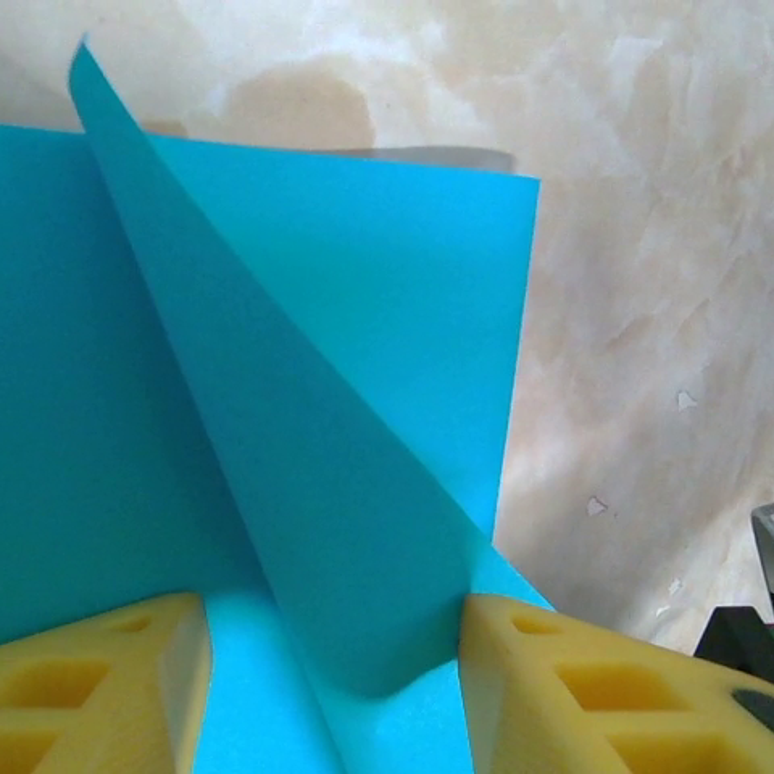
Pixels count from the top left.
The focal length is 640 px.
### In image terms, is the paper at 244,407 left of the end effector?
yes

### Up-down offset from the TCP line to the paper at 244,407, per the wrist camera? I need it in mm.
37 millimeters up

